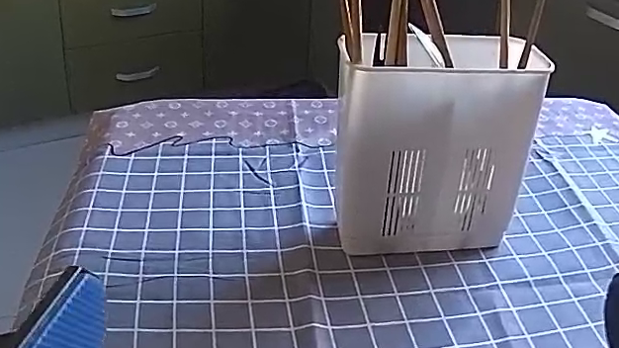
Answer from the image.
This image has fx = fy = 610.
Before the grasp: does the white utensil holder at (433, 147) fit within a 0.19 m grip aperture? yes
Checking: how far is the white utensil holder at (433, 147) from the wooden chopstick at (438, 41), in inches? ~3.0 in
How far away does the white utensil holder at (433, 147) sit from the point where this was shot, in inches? ~16.3 in
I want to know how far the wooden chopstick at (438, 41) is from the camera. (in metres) ~0.430 m
